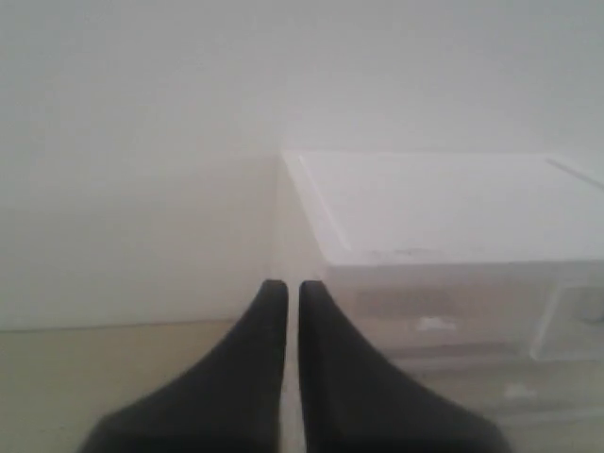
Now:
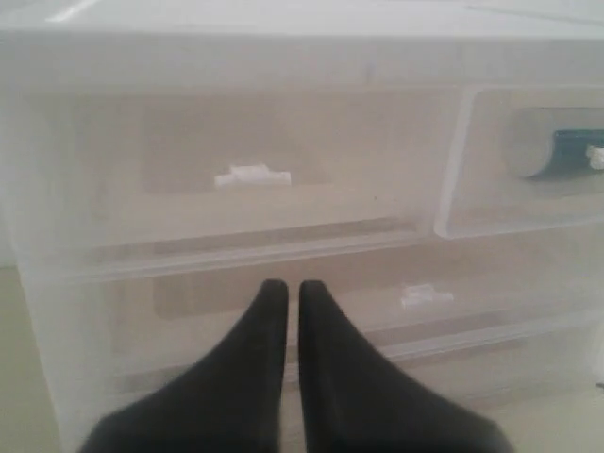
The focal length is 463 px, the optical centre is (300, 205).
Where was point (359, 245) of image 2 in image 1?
[483, 360]
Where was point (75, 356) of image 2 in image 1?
hidden
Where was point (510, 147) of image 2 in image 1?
[580, 312]
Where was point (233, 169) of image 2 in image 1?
[423, 319]
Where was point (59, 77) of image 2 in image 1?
[368, 288]
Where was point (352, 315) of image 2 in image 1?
[472, 400]
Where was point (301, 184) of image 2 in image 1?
[456, 326]
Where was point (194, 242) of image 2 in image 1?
[393, 353]
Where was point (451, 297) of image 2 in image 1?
[535, 394]
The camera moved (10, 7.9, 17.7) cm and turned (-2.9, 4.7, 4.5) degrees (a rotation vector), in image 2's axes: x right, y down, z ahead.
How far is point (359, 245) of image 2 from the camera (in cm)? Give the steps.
In image 1: (483, 360)
Lens distortion: small
Without the rotation = (483, 360) rotated by (2.9, -4.7, -4.5) degrees = (448, 318)
Shift in x = 448 - 359 = 89 px
Pixels from centre = 448 - 300 = 148 px
Depth = (focal length × move right - pixels from centre × move ahead) / shift = (463 × 10 - 148 × 17.7) / 89 = (4630 - 2619.6) / 89 = 2010.4 / 89 = 22.6 cm
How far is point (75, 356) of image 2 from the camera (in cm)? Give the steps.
In image 1: hidden, so can't triangulate
Estimated depth ≈ 21.3 cm
